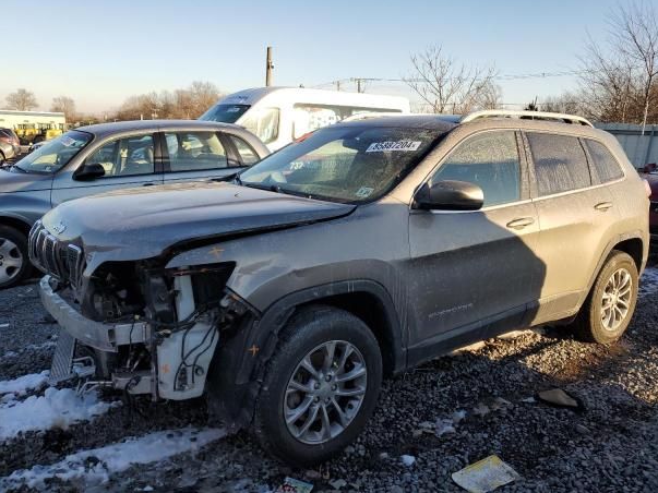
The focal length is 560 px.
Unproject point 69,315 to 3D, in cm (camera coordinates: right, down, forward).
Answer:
(-132, 35, 286)

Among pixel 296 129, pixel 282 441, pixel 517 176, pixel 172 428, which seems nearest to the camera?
pixel 282 441

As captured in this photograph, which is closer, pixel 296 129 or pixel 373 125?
pixel 373 125

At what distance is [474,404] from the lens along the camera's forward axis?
372 centimetres

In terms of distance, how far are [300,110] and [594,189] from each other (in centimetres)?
851

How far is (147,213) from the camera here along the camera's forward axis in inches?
115

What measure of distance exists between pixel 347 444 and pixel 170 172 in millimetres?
4582

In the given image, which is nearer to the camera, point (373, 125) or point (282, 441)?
point (282, 441)

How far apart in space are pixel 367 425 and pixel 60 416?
5.96 ft

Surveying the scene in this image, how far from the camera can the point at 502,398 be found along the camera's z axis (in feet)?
12.5

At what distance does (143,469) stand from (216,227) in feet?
4.36

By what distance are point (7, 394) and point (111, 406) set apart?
0.73 meters

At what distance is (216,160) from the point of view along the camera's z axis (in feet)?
23.2

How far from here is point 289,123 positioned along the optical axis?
1193 cm

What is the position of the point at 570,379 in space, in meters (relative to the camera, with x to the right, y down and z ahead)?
(1.78, 0.98, 4.16)

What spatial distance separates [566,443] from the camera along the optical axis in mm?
3296

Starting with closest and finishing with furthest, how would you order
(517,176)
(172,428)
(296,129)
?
1. (172,428)
2. (517,176)
3. (296,129)

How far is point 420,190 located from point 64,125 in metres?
59.4

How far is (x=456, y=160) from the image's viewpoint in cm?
355

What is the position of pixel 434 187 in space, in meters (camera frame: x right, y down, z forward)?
(0.60, -0.34, 3.20)

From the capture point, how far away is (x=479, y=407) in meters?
3.68

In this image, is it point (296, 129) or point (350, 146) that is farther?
point (296, 129)

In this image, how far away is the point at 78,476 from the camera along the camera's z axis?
283 centimetres
